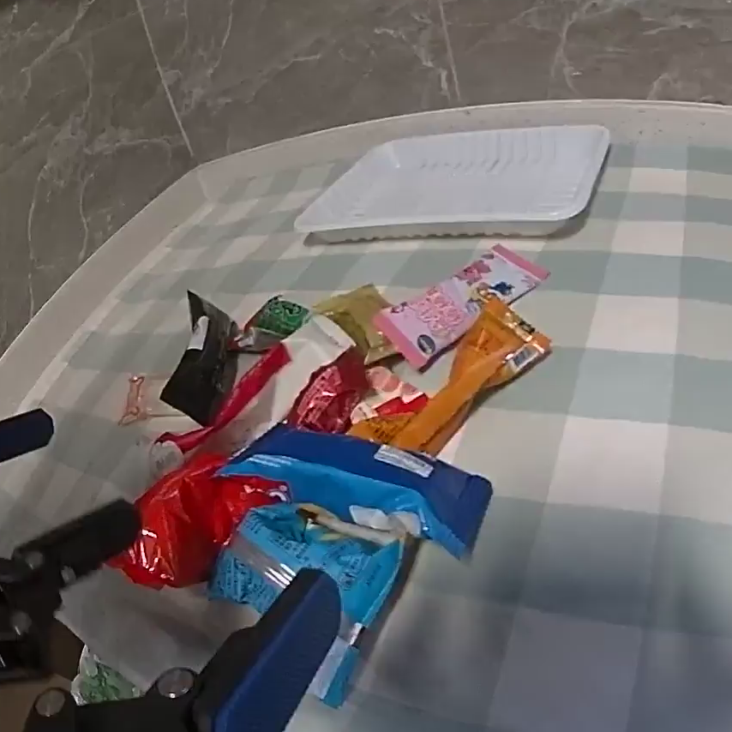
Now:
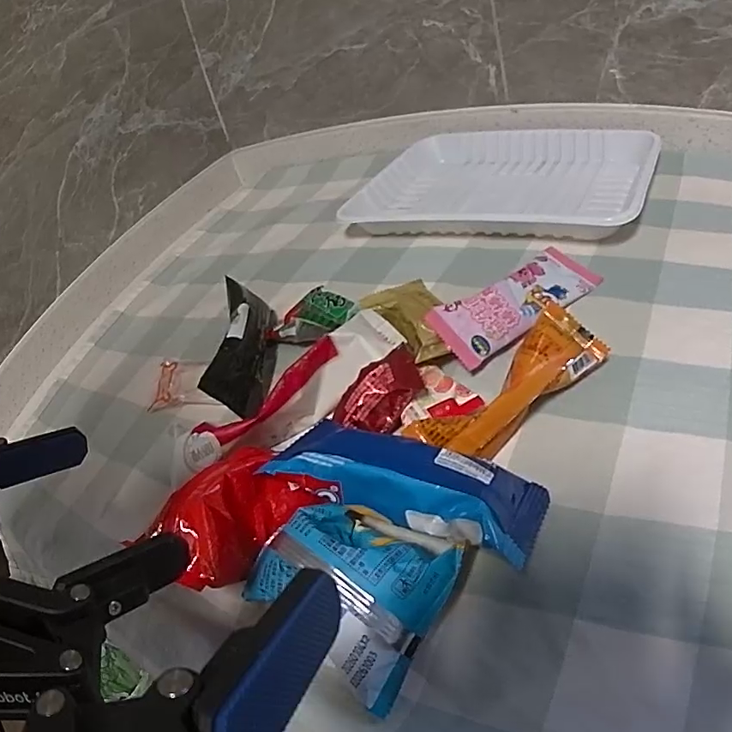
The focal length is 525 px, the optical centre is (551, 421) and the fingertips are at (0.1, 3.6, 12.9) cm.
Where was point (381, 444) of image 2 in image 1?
[325, 443]
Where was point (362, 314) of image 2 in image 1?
[314, 320]
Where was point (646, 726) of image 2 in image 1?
[592, 712]
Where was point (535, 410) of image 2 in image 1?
[478, 404]
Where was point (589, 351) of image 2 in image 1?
[530, 343]
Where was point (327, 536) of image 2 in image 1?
[275, 533]
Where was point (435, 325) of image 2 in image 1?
[383, 327]
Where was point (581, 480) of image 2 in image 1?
[524, 470]
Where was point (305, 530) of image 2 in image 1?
[255, 528]
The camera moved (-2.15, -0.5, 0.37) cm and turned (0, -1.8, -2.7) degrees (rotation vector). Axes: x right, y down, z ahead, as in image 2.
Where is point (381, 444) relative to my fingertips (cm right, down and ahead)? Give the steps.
Same point in image 1: (325, 443)
Lens distortion: too large to triangulate
Depth ≈ 23.0 cm
Right of the camera ≈ -7.7 cm
Down from the camera ≈ 1.0 cm
From the fingertips = (right, down, depth) − fingertips = (-7.7, 1.0, 23.0) − (0.1, 3.6, 12.9) = (-7.8, -2.6, 10.1) cm
Would closing now pinch that exact spot? no
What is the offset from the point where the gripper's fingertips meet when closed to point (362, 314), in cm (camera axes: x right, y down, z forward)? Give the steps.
Same point in image 1: (314, 320)
Lens distortion: too large to triangulate
Depth ≈ 32.8 cm
Right of the camera ≈ -12.6 cm
Down from the camera ≈ -7.1 cm
From the fingertips = (right, down, depth) − fingertips = (-12.6, -7.1, 32.8) − (0.1, 3.6, 12.9) = (-12.7, -10.7, 19.9) cm
Would closing now pinch that exact spot? no
